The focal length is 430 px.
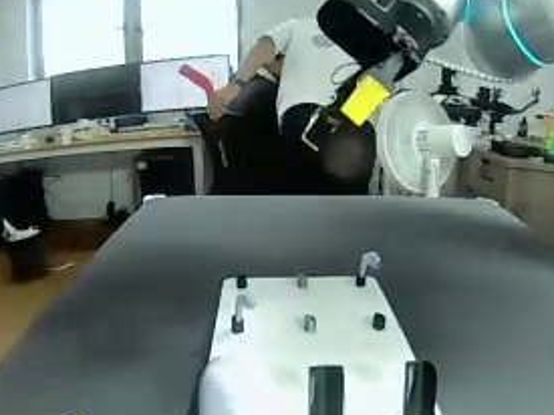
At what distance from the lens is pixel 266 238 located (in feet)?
1.883

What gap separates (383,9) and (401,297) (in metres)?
0.297

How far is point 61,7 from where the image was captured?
2753 millimetres

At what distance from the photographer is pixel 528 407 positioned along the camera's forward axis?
24.0cm

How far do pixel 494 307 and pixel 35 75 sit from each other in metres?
3.391

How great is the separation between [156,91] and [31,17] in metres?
1.365

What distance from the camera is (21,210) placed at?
101.63 inches

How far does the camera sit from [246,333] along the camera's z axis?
0.334m

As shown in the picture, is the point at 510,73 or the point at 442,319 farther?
the point at 510,73

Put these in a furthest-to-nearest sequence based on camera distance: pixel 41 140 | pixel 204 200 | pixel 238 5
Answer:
pixel 238 5 > pixel 41 140 > pixel 204 200

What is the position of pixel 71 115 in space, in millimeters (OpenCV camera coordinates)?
(-1322, -644, 2517)

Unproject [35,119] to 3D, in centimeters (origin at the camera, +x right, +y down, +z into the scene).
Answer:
(-158.6, -64.3, 247.5)

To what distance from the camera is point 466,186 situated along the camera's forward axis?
1.872 m

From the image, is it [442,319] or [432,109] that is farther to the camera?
[432,109]

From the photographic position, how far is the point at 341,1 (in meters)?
0.389

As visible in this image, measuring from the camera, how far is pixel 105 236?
105.83 inches

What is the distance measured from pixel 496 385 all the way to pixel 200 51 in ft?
9.747

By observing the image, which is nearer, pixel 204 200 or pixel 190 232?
pixel 190 232

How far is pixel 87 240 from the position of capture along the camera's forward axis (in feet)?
8.525

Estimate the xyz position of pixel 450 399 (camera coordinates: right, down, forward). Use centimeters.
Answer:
(12.4, 12.9, 25.7)

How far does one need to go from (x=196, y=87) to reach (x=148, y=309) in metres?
2.328

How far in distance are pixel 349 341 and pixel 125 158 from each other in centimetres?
274.3

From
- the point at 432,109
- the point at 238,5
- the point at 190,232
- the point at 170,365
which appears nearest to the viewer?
the point at 170,365
